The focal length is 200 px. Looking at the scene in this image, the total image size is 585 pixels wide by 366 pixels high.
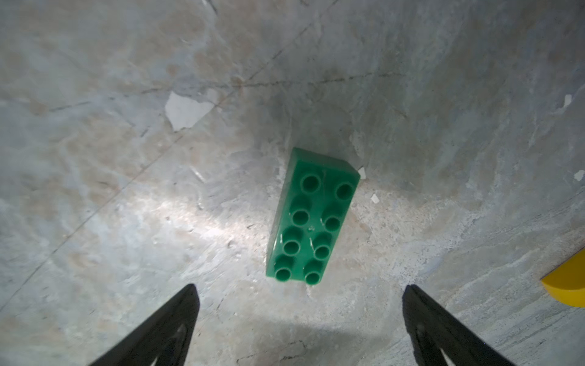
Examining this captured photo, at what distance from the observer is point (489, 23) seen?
0.098 meters

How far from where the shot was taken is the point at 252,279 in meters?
0.134

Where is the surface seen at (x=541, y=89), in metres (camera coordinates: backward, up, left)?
(-0.114, 0.047, -0.135)

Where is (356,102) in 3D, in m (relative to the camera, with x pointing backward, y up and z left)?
(-0.103, 0.036, -0.030)

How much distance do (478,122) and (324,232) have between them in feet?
0.341

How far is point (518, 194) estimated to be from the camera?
13.8 centimetres

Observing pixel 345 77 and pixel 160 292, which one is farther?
pixel 160 292

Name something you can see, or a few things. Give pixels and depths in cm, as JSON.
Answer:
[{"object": "green oblong brick", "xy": [312, 218], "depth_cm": 10.1}]

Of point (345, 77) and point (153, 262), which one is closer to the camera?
point (345, 77)

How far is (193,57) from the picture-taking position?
0.087 metres

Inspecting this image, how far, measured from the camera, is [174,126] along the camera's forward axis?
3.77 inches

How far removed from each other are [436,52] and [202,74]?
11.0 centimetres

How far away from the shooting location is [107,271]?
0.118 m

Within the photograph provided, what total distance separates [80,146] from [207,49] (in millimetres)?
72

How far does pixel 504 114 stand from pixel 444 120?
3.6 cm

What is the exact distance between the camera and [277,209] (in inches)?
4.49

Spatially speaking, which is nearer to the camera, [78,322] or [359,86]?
[359,86]

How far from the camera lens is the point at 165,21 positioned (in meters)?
0.082
